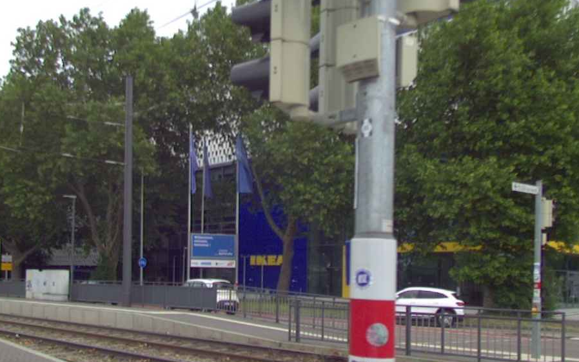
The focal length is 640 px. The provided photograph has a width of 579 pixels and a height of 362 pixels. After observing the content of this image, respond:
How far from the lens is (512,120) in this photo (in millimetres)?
32437

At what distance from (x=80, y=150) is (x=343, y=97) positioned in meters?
39.8

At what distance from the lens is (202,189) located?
44203mm

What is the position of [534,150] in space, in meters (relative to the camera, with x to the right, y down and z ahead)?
(10.87, -1.25, 30.80)

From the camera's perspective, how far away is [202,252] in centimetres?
4075

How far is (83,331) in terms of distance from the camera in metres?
18.7

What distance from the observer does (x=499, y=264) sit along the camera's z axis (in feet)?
104

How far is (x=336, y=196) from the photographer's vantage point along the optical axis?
123 feet

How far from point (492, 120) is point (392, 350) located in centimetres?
2079

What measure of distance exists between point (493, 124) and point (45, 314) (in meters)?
22.4

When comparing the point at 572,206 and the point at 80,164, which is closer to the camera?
the point at 572,206

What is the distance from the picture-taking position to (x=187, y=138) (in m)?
46.5

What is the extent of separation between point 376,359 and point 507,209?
65.3ft

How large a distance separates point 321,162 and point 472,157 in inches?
343

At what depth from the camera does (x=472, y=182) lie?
99.6 feet

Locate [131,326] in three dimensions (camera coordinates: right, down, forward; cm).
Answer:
(-465, 414, 1835)

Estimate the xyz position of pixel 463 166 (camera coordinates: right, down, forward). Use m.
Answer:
(8.82, -0.64, 34.82)

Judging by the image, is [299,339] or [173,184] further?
[173,184]

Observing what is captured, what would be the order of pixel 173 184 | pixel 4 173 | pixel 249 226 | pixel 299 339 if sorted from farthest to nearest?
pixel 249 226
pixel 173 184
pixel 4 173
pixel 299 339

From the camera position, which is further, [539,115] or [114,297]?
[539,115]

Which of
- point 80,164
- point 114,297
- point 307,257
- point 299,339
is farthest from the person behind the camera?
point 307,257

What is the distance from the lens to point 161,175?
153 ft

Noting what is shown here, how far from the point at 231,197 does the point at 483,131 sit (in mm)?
20206
